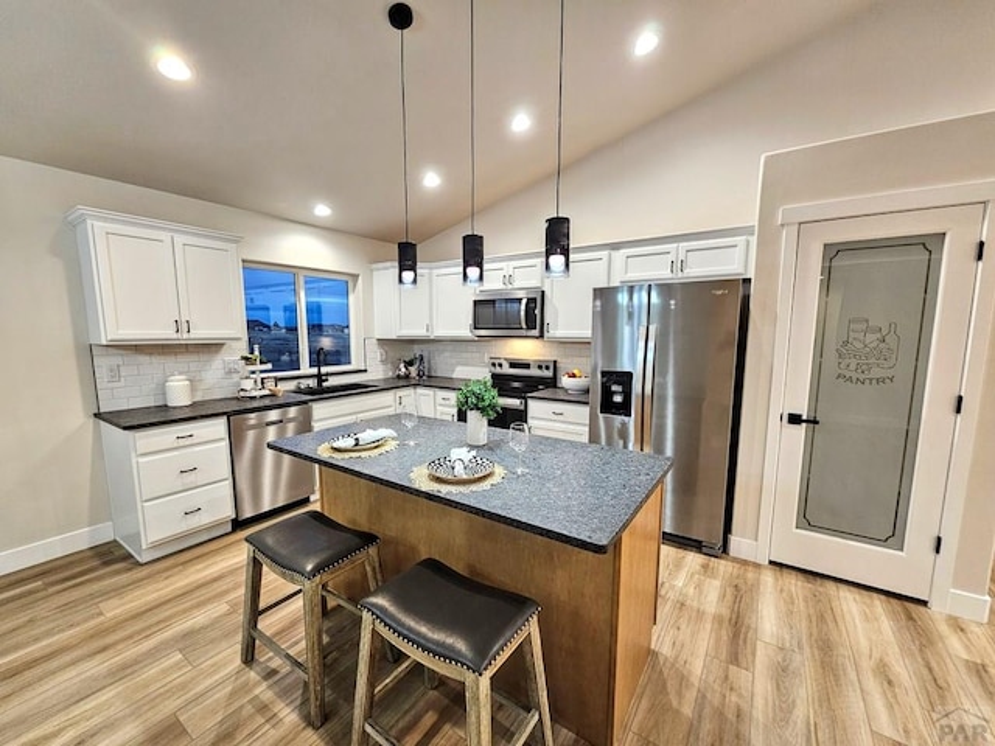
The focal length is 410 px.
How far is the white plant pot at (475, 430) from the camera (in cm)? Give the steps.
Edges: (476, 410), (476, 446)
True size ≈ 18.0 cm
Apparent size = 446 − 410 = 36 px
Distance = focal length × true size / apparent size = 410 × 18.0 / 36 = 205.0 cm
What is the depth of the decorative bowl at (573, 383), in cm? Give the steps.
Edges: (560, 382), (590, 384)
True size ≈ 26.6 cm
Apparent size = √((590 − 560)² + (384 − 382)²) = 30 px
Distance = focal length × true size / apparent size = 410 × 26.6 / 30 = 363.5 cm
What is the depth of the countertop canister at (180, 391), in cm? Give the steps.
Edges: (178, 374), (178, 407)
True size ≈ 24.2 cm
Apparent size = 407 − 374 = 33 px
Distance = focal length × true size / apparent size = 410 × 24.2 / 33 = 300.7 cm
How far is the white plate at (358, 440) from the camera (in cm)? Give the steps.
Edges: (329, 444), (394, 435)
True size ≈ 30.9 cm
Apparent size = √((394 − 329)² + (444 − 435)²) = 66 px
Distance = focal length × true size / apparent size = 410 × 30.9 / 66 = 192.0 cm
